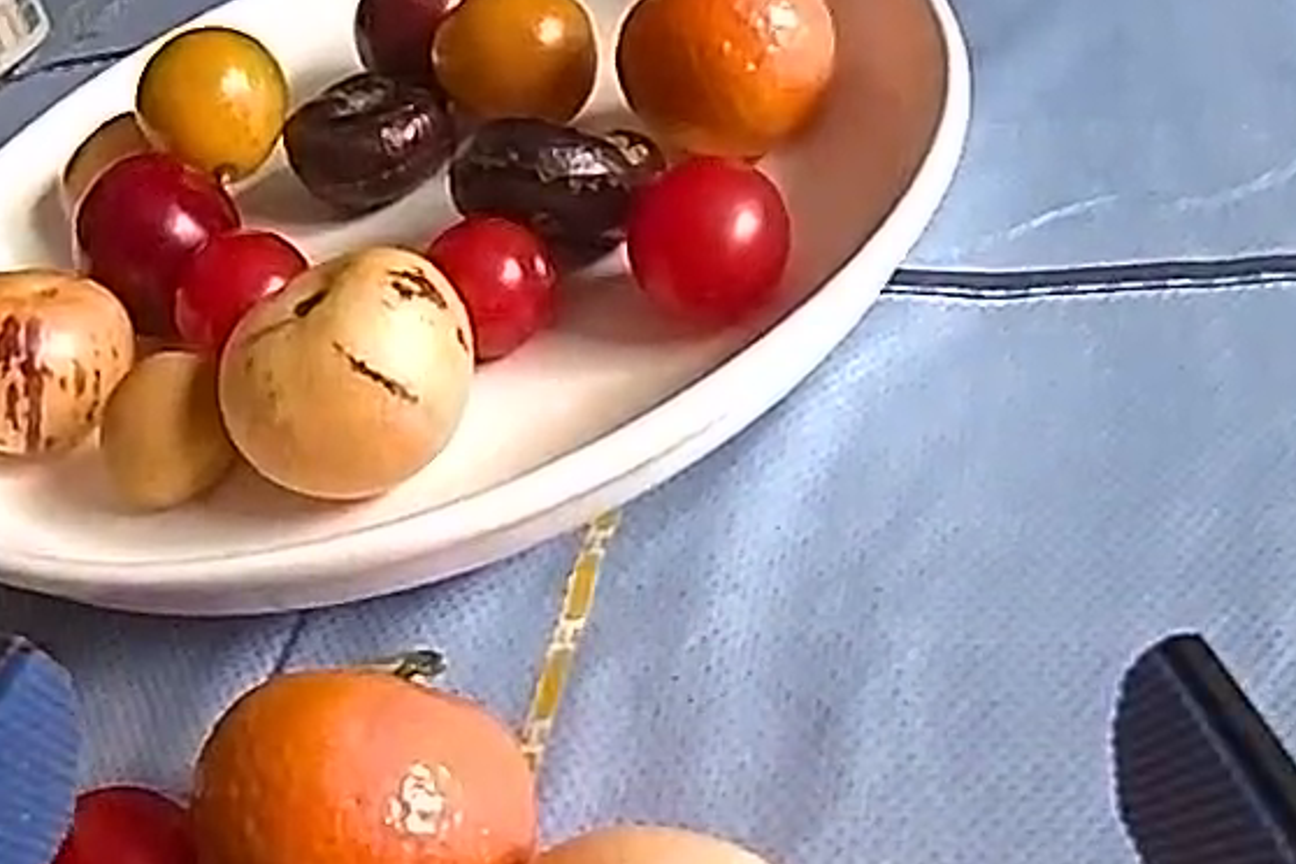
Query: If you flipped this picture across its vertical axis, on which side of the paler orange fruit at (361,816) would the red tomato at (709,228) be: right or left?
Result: Left
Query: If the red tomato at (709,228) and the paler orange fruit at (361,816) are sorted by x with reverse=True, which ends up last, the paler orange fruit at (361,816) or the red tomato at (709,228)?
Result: The paler orange fruit
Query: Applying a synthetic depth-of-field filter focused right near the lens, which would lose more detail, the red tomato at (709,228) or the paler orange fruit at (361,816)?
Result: The red tomato
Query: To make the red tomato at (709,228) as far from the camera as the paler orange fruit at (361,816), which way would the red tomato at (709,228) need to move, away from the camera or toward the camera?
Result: Toward the camera
